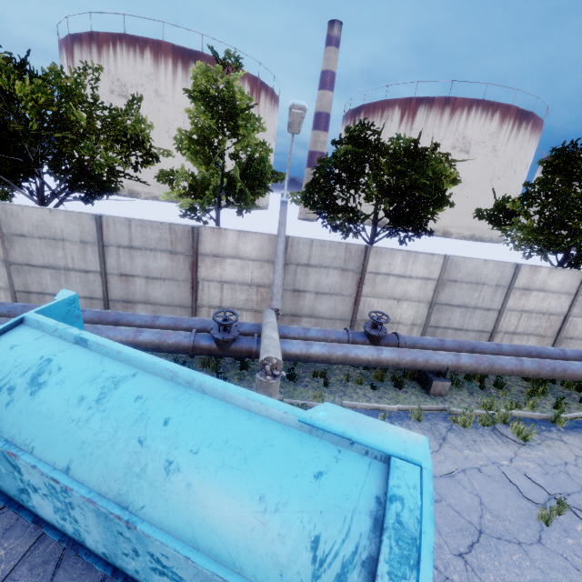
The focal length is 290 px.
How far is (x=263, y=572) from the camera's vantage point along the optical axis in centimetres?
236

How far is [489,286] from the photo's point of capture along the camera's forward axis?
1097cm

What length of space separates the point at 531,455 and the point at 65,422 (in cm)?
922

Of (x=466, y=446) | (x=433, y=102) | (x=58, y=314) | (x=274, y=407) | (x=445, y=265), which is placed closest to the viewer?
(x=274, y=407)

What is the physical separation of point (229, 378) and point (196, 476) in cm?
547

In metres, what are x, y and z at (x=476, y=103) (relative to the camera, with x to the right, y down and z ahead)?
(41.62, -42.03, 65.12)

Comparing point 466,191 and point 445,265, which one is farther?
point 466,191

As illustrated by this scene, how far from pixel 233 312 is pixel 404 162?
1038 centimetres

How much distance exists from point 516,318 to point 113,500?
13.8m

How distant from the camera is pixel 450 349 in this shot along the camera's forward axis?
30.2ft

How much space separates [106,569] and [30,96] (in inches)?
490

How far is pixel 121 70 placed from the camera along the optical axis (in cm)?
5875

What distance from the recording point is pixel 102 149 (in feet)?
34.5

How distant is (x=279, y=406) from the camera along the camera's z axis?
125 inches

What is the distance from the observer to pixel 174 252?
31.1 feet

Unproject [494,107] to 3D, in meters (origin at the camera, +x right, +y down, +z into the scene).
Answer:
(45.70, -41.21, 65.44)

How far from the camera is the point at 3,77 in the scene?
28.6 feet

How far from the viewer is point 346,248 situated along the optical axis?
10.0 meters

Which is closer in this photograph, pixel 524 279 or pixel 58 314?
pixel 58 314

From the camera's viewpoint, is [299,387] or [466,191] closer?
[299,387]

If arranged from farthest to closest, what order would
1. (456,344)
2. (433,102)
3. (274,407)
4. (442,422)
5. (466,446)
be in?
1. (433,102)
2. (456,344)
3. (442,422)
4. (466,446)
5. (274,407)

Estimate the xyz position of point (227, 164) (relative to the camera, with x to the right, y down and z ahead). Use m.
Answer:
(-15.30, -30.71, 70.44)

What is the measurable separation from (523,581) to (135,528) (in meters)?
5.64
